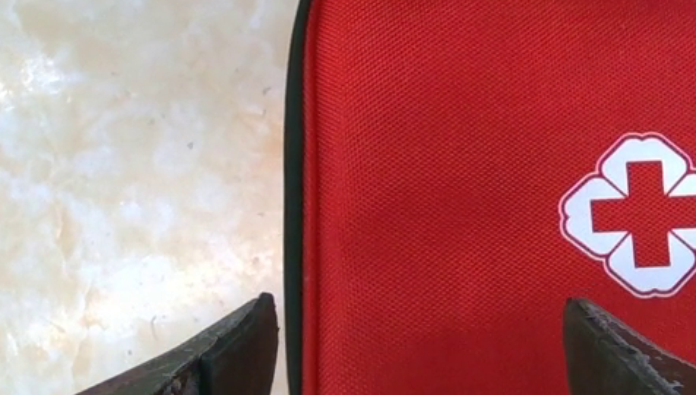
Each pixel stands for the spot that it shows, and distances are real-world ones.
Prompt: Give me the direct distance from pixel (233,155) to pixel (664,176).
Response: 20.2 cm

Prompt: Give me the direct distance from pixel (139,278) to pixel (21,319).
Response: 5.7 cm

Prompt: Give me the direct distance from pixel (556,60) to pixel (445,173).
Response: 6.1 cm

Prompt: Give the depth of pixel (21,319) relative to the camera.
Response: 31.8 cm

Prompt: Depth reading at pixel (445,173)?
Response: 22.4 cm

